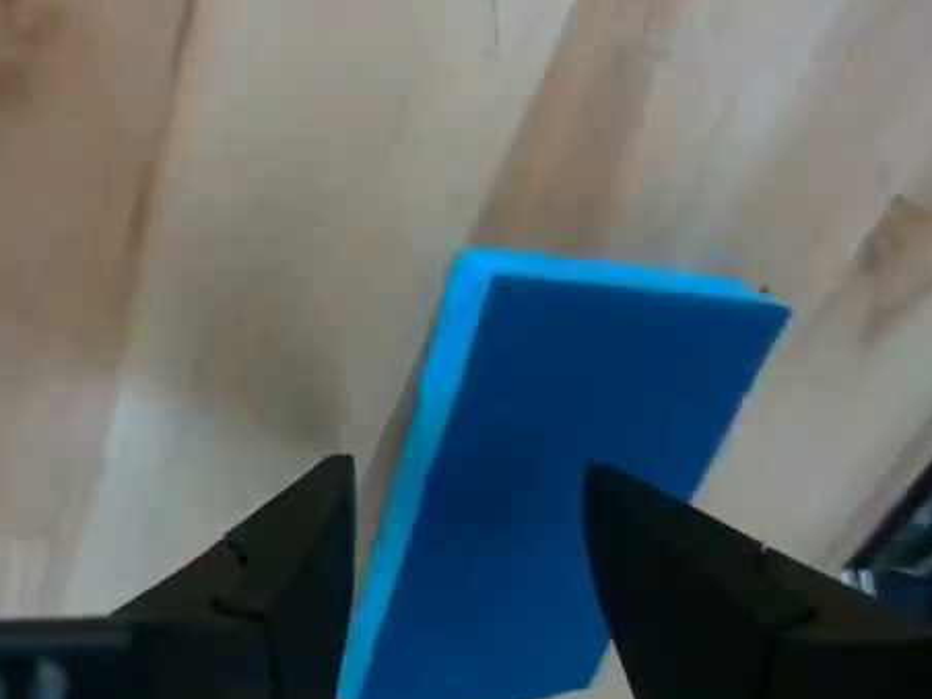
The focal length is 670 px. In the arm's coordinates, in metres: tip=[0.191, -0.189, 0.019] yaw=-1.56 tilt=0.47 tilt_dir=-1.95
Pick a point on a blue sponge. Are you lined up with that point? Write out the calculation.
Blue sponge: pixel (592, 363)
Going straight down, the gripper lands at: (465, 472)
Offset right in the picture ~ 0.022 m
Offset up in the picture ~ 0.017 m
Picture right, in the arm's axes = (cos(yaw), sin(yaw)) = (cos(-1.56), sin(-1.56)) = (0.011, -1.000)
Picture up, in the arm's axes = (-sin(yaw), cos(yaw)) = (1.000, 0.011)
Move = offset right * picture right + offset up * picture up = 0.022 * (0.011, -1.000) + 0.017 * (1.000, 0.011) = (0.017, -0.022) m
New position = tip + move = (0.191, -0.189) + (0.017, -0.022) = (0.208, -0.211) m
Length of the move = sqrt(0.017**2 + (-0.022)**2) = 0.028 m
Lined up (within 0.02 m)? 0.028 >= 0.02, so no
